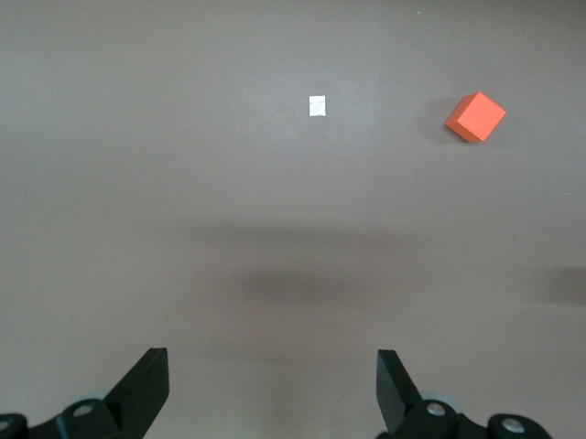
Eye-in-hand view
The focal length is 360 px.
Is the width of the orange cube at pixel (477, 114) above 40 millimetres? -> yes
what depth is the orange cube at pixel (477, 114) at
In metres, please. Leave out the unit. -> 0.49
